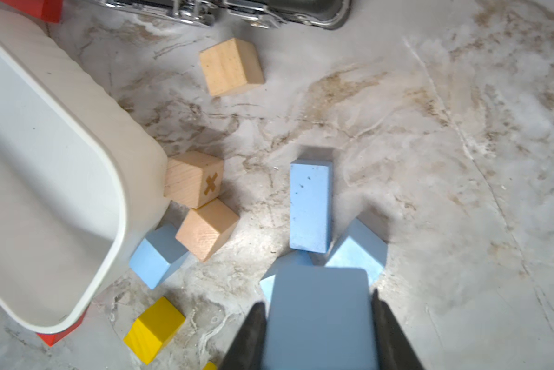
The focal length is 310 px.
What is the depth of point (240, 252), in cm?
26.1
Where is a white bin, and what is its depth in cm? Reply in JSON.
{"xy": [18, 158], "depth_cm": 30.6}
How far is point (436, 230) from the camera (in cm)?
22.0
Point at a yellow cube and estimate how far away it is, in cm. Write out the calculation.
Position in the image: (154, 329)
Endpoints: (139, 316), (167, 342)
Size in the image = sqrt((167 - 139)**2 + (342 - 316)**2) = 38 px
Real size ~ 3.1 cm
Distance = focal length * real size / size in the image = 310 * 3.1 / 38 = 25.3 cm
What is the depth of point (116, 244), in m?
0.208
